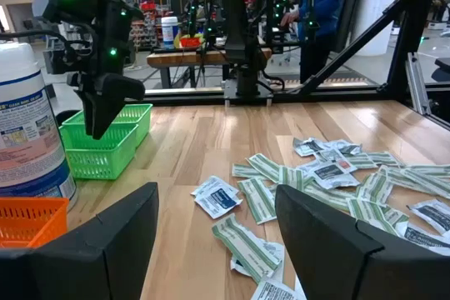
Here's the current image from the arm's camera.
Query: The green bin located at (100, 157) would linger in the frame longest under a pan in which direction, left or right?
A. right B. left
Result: B
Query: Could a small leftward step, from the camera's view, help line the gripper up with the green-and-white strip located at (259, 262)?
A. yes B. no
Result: B
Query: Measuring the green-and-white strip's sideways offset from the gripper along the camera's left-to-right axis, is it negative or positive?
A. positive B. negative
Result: A
